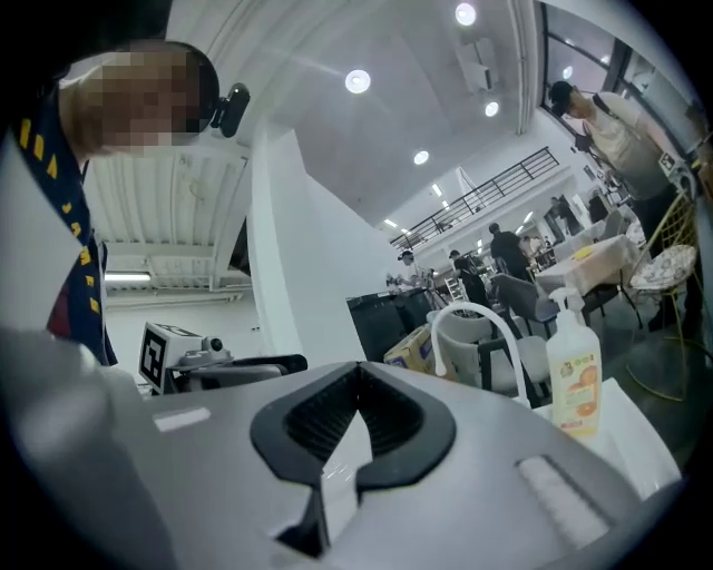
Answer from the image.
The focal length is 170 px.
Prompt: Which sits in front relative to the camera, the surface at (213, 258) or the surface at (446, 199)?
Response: surface at (213, 258)

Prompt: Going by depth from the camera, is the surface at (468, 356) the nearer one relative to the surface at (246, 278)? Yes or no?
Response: yes

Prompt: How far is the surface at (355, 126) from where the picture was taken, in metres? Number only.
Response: 3.02

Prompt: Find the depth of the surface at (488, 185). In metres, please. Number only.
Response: 4.02

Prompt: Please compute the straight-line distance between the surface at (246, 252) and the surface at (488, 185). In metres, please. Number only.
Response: 6.50

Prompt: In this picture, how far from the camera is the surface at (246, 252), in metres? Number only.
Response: 2.33

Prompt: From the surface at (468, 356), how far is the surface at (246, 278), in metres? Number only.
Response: 3.87

